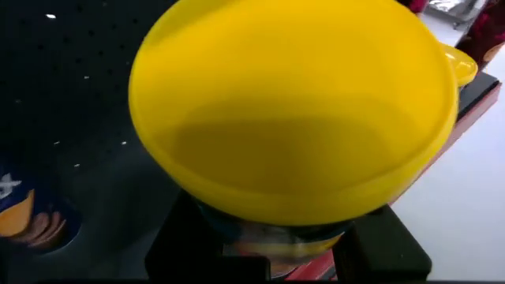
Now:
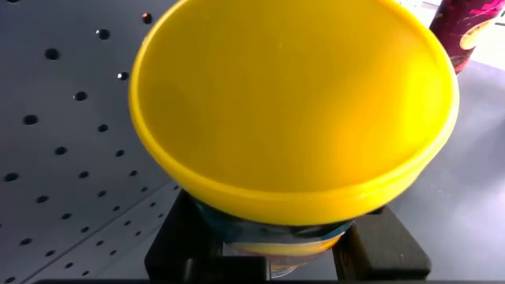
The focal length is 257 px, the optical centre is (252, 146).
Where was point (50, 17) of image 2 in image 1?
out of view
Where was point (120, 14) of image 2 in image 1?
out of view
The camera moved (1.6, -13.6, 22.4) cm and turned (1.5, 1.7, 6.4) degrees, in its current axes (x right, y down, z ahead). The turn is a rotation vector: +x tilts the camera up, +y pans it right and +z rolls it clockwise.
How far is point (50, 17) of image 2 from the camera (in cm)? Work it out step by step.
Match in image 1: out of view, so can't triangulate
Depth ≈ 13.7 cm
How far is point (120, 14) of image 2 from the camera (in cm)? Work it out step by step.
Match in image 1: out of view, so can't triangulate
Depth ≈ 15.9 cm
